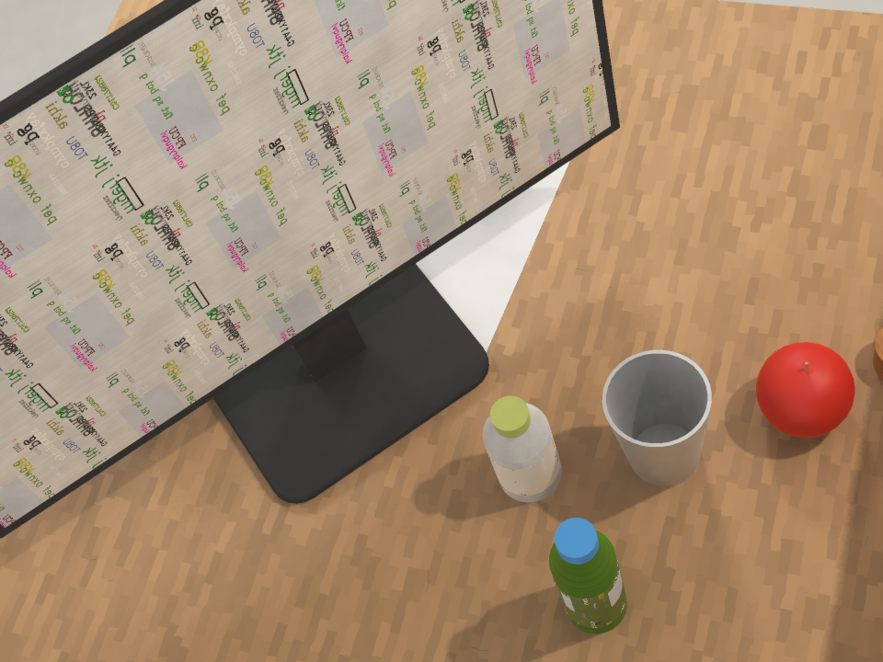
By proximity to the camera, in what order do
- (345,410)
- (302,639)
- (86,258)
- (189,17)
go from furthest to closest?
(345,410), (302,639), (86,258), (189,17)

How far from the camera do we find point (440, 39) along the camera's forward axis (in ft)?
3.321

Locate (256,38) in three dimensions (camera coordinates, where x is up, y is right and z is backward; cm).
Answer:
(18.9, -11.9, -91.3)

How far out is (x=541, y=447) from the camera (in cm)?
110.3

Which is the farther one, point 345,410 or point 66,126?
point 345,410

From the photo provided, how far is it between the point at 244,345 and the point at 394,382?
0.517 ft

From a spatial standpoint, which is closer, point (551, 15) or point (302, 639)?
point (551, 15)

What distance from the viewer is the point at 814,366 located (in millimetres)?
1103

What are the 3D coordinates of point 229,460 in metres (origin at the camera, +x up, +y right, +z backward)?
(-0.114, -0.186, -1.245)

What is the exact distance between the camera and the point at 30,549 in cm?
124.0

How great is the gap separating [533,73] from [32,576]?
60.6 centimetres

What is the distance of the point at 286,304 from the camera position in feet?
3.716

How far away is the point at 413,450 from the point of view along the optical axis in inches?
47.80

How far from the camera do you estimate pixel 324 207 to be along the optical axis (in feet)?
3.519

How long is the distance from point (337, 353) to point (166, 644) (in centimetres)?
28.4

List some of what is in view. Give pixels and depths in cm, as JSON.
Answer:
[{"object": "bottle", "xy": [521, 450], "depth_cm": 109.7}, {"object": "monitor", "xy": [267, 223], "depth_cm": 104.9}]

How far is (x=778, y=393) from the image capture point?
1107mm

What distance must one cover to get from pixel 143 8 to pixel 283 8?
685 mm
